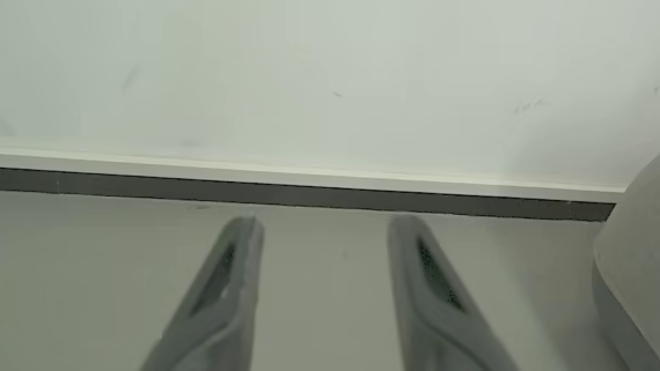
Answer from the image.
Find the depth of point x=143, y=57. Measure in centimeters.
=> 72.1
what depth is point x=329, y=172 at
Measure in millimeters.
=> 871
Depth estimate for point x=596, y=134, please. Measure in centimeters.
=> 90.5
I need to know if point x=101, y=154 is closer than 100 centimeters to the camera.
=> yes
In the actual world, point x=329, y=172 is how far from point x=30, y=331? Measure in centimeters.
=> 45.9
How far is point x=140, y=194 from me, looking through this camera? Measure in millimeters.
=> 842
